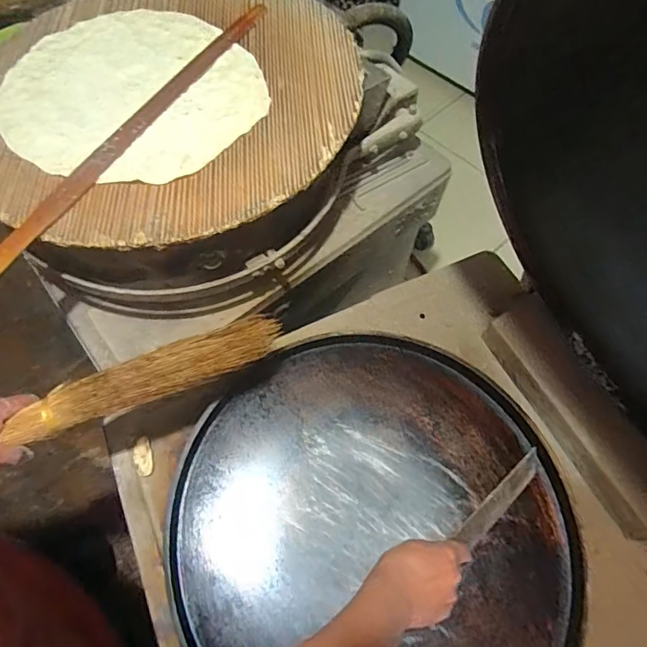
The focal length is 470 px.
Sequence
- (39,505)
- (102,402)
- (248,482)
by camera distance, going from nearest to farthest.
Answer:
(102,402)
(248,482)
(39,505)

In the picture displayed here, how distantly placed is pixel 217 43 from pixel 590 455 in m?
0.876

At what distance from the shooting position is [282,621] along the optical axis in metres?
0.610

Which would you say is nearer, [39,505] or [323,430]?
[323,430]

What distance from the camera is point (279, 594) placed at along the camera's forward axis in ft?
2.049

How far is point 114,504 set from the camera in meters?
1.354

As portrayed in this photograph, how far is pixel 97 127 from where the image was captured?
2.236 ft

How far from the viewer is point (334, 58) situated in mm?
793

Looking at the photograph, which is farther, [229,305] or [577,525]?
[229,305]

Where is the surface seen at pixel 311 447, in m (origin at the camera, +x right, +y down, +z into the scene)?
(-0.019, 0.179, 0.704)

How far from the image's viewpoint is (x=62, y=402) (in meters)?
0.542

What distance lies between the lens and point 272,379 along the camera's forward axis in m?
0.740

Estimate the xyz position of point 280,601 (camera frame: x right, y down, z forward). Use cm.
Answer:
(-5.6, 35.0, 62.1)

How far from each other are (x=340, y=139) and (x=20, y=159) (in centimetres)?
47.2

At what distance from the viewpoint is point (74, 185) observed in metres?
0.629

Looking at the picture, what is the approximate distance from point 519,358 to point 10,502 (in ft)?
4.677

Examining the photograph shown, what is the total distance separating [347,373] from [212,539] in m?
0.300

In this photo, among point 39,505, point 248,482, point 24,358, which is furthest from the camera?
point 24,358

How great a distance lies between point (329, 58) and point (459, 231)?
1.242 metres

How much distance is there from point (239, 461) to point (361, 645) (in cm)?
32.2

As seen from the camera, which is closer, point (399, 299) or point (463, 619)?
point (463, 619)

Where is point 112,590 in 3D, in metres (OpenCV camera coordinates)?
(-0.560, 0.703, 1.262)

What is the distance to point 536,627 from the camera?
611mm
